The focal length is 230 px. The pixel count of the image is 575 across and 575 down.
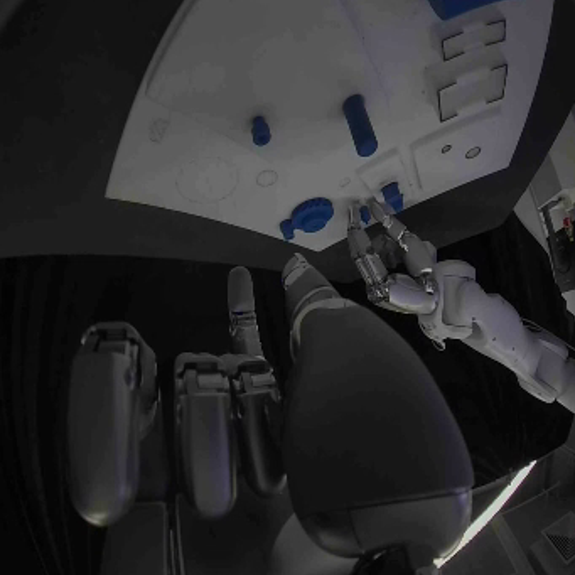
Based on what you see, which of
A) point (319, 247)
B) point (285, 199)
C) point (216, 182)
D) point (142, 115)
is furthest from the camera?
point (319, 247)

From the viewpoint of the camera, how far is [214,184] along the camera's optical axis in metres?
0.223

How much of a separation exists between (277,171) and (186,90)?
12.4cm

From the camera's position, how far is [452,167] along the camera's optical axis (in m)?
0.251

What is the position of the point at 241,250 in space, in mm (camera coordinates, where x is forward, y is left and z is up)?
(390, 78, 52)

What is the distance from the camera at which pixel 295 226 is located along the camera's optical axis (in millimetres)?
316

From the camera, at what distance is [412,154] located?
0.229 m

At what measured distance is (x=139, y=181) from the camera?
18.0 centimetres

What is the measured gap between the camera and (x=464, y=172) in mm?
264

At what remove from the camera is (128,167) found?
0.533 feet

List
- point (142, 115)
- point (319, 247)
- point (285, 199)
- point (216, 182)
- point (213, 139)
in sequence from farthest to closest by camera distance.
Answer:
point (319, 247) → point (285, 199) → point (216, 182) → point (213, 139) → point (142, 115)

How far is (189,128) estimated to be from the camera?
0.155 meters

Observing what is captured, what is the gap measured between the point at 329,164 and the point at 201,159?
5.18 inches

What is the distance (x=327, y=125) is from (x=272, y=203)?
12.6 centimetres

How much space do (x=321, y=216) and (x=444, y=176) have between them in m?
0.189

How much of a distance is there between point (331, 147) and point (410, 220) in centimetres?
30.5

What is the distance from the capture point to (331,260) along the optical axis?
22.50 inches

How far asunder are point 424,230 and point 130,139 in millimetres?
562

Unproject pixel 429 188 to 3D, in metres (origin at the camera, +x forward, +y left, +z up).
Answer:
(0.303, -0.215, 0.130)

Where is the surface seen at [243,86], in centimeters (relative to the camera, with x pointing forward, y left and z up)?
(12.7, 2.8, 10.4)

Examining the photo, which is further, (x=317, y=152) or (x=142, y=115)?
(x=317, y=152)

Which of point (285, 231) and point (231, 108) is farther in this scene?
point (285, 231)

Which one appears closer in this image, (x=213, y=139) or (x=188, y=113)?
(x=188, y=113)
